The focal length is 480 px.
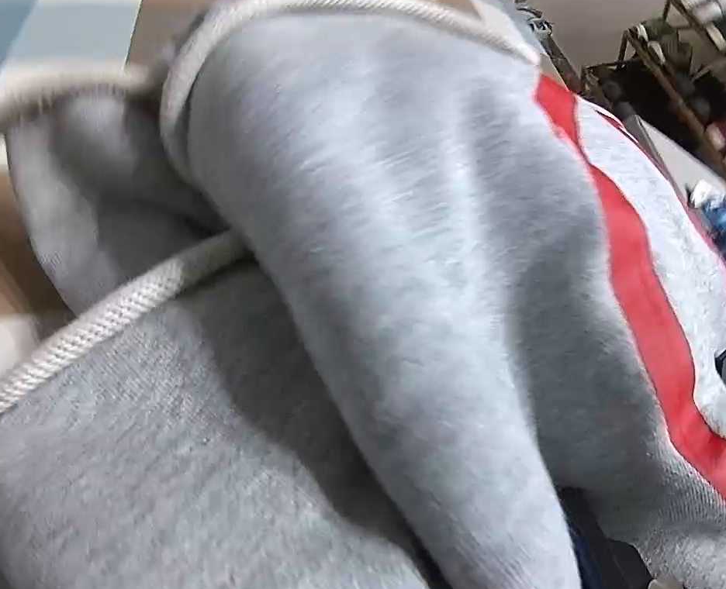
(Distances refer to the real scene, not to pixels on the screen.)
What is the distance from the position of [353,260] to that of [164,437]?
0.145 feet

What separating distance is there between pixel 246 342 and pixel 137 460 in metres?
0.030

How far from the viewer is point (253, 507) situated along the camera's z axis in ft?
0.240

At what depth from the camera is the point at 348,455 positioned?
8.3 centimetres

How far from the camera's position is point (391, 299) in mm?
77

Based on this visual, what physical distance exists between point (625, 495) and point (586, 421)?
2.0cm

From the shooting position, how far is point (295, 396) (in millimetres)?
88

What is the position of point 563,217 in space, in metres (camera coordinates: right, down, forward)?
(0.041, -0.018, 0.096)

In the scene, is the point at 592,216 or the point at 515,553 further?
the point at 592,216

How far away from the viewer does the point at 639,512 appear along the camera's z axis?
86 mm

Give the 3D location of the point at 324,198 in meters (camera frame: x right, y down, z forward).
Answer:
(-0.007, -0.016, 0.081)

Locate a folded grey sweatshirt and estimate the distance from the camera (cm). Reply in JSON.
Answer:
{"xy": [330, 334], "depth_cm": 8.0}

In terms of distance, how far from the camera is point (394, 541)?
0.245 feet

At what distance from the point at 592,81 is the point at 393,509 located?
161.3 centimetres

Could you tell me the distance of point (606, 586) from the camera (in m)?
0.067

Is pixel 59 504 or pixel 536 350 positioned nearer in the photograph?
pixel 59 504

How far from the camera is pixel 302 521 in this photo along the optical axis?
74 mm
